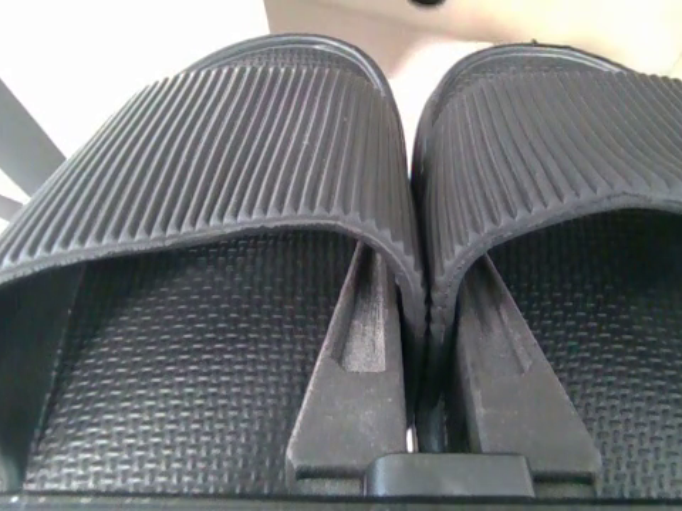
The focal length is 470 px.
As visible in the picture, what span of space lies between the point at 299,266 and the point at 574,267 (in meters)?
0.07

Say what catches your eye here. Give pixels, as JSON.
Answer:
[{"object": "black slippers", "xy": [216, 185]}]

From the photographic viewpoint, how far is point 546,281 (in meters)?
0.12

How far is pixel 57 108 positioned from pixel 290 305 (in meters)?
0.47

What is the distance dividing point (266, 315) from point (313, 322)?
0.01 meters

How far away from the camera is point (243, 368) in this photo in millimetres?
117

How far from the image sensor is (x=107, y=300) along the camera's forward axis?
4.85 inches

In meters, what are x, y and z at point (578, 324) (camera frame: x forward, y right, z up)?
(0.115, 0.062, -0.018)

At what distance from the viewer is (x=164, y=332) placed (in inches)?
4.70

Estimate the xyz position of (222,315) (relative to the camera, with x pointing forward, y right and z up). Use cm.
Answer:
(12.5, -3.1, -1.6)

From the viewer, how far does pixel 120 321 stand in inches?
4.70

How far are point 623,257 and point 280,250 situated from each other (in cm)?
9.4

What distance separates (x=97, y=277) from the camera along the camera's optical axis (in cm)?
12.5

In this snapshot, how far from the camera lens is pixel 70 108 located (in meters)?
0.48

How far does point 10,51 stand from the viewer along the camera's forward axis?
1.409ft
